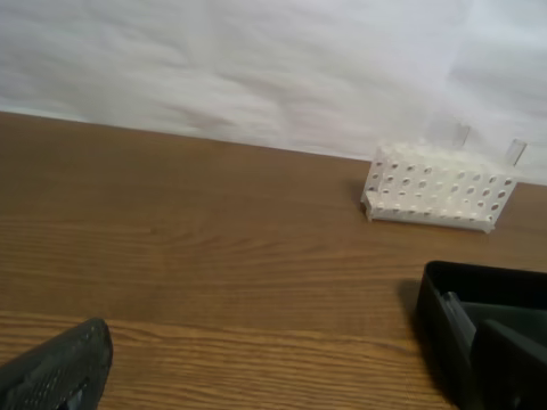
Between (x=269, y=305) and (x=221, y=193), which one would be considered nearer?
(x=269, y=305)

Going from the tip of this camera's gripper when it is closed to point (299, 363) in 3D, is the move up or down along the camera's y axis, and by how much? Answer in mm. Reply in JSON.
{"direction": "down", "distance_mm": 86}

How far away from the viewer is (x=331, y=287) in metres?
0.358

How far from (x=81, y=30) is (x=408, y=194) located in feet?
1.675

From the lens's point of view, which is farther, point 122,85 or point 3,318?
point 122,85

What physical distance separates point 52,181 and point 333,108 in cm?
41.0

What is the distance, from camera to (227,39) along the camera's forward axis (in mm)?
544

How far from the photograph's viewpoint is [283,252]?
0.396 m

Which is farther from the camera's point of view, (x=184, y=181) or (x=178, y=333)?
(x=184, y=181)

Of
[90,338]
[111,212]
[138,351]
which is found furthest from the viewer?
[111,212]

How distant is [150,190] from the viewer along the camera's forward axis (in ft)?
1.515

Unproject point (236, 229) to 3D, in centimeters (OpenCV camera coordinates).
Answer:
(-4.1, 2.8, 41.9)

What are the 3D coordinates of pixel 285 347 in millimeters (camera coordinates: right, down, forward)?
(10, 114, 293)

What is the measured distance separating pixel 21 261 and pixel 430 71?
1.915ft

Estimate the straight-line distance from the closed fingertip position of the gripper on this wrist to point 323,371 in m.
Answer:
0.207

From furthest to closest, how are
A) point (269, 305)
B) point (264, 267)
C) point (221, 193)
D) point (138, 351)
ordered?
point (221, 193)
point (264, 267)
point (269, 305)
point (138, 351)

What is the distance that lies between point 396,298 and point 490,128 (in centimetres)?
42.2

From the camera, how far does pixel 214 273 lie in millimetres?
354

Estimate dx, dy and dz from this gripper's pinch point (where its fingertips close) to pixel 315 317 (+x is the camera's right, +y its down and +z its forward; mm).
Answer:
(33, 63, 227)

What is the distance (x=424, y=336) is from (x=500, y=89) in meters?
0.462

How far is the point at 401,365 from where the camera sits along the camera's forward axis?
11.54 inches

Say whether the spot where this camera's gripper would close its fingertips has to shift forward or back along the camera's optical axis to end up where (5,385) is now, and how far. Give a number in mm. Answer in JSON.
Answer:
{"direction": "back", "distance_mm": 30}

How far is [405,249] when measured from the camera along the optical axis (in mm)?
432

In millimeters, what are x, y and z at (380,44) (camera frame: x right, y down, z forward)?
(160, -240, 545)

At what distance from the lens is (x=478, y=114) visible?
600 millimetres

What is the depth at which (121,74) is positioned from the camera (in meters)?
0.571

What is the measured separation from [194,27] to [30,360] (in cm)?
54.7
